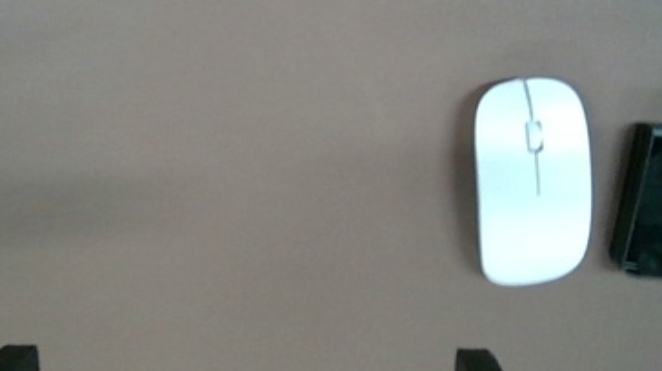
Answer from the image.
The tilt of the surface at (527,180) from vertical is 87°.
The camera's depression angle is 70°.
